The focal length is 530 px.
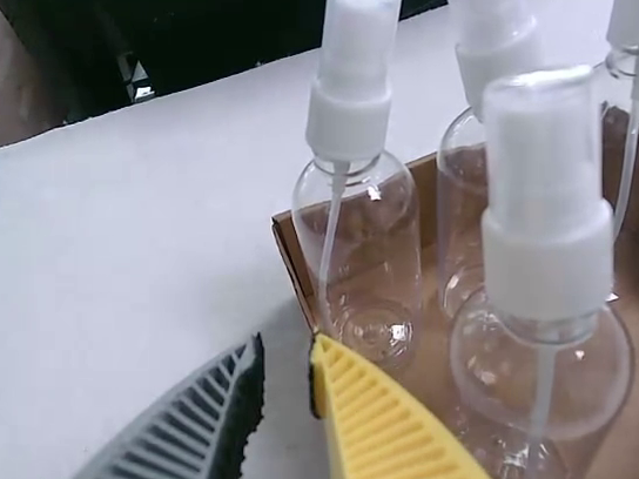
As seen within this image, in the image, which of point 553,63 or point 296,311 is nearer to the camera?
point 296,311

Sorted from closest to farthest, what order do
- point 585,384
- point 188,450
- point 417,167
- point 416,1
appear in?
point 188,450 < point 585,384 < point 417,167 < point 416,1

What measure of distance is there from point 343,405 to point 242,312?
15.9cm

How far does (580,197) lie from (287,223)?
140 millimetres

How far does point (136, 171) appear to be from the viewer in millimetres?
346

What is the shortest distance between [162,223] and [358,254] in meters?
0.170

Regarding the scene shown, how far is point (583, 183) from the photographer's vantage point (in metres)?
0.091

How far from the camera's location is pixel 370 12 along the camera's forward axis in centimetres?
12.6

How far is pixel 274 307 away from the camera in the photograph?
0.829 ft

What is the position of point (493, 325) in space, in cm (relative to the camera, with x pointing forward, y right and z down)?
(11.6, 3.8, 1.9)

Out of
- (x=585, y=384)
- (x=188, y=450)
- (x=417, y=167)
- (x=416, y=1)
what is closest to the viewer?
(x=188, y=450)

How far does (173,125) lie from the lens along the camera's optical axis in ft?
1.225

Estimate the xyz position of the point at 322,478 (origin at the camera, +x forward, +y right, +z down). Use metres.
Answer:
(0.195, 0.001, 0.089)

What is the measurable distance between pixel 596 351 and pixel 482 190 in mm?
70

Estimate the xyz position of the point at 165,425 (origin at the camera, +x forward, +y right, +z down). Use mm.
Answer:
(92, -27, 33)

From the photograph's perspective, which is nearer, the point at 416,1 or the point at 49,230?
the point at 49,230

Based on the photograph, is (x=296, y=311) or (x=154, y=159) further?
(x=154, y=159)

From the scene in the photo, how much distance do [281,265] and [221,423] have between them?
6.90 inches

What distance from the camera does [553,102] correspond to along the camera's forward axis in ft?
0.281

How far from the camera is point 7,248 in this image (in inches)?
12.59

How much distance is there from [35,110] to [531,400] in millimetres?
1174

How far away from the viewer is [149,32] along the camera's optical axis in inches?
20.42

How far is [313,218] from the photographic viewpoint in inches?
6.67
